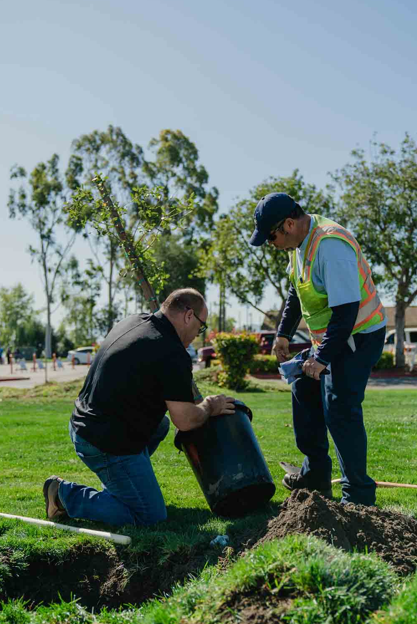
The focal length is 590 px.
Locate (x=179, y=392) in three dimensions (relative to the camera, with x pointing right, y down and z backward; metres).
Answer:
(-0.18, 0.48, -3.52)

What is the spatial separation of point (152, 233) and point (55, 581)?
150 inches

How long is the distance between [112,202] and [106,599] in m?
3.65

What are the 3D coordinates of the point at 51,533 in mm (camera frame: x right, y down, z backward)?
(-914, 1286, -3445)

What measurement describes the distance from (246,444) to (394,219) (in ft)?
72.1

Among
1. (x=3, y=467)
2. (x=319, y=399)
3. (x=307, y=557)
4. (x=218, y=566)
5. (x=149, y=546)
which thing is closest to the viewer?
(x=307, y=557)

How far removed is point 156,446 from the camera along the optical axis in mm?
4347

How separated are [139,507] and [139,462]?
277 millimetres

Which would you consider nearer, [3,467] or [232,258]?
[3,467]

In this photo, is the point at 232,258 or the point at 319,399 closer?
the point at 319,399

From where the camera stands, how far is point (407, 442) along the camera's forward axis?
659 centimetres

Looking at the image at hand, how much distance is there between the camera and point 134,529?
11.6 ft

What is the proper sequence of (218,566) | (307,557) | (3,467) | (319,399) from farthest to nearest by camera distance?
1. (3,467)
2. (319,399)
3. (218,566)
4. (307,557)

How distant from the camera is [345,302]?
3494mm

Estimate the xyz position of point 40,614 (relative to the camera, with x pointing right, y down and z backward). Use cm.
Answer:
(-70, 125, -246)

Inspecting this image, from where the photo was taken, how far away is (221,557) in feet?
9.24

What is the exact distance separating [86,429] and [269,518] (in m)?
1.24

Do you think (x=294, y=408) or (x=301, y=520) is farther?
(x=294, y=408)

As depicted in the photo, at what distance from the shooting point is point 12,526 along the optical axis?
3548mm

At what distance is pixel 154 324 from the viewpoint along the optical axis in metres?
3.67

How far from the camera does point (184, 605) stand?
219cm

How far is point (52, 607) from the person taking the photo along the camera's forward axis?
8.44 feet

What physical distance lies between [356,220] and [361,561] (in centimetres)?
2375
